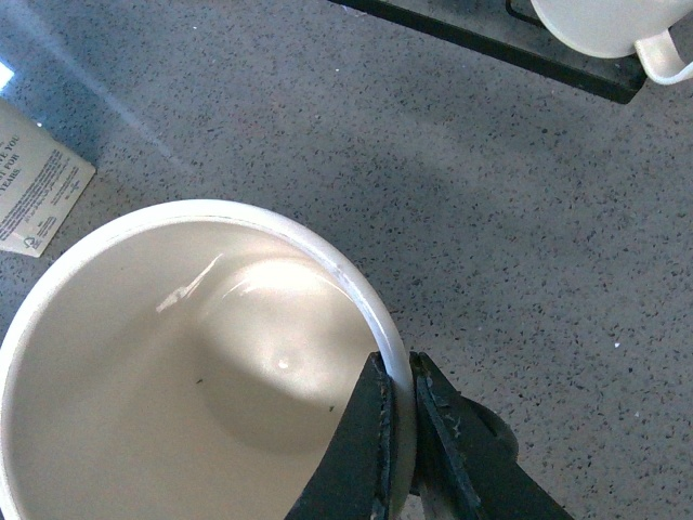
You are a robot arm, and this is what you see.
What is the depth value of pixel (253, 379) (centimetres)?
15.7cm
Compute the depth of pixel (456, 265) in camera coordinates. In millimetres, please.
251mm
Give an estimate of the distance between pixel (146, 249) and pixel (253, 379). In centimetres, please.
6.9cm
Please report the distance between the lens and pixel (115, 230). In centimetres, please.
9.6cm
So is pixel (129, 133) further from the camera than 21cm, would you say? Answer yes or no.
yes
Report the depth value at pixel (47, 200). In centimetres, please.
24.7cm
